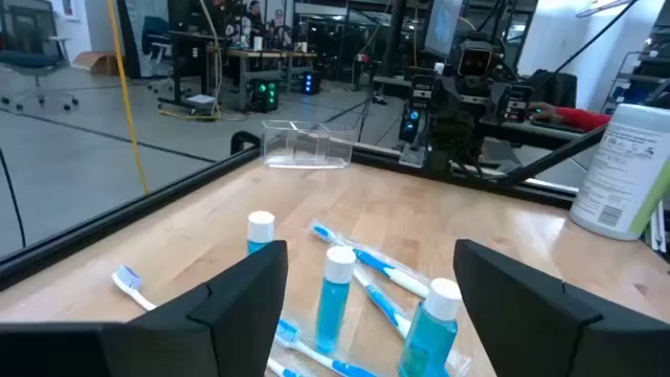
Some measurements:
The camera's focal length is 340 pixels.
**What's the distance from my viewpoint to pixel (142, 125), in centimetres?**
About 359.8 cm.

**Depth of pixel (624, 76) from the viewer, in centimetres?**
423.1 cm or so.

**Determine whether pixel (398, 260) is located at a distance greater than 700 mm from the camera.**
no

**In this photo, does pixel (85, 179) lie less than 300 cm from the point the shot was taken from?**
yes

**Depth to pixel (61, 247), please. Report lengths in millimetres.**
That's 343 mm.

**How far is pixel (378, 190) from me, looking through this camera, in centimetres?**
About 62.5 cm from the camera.

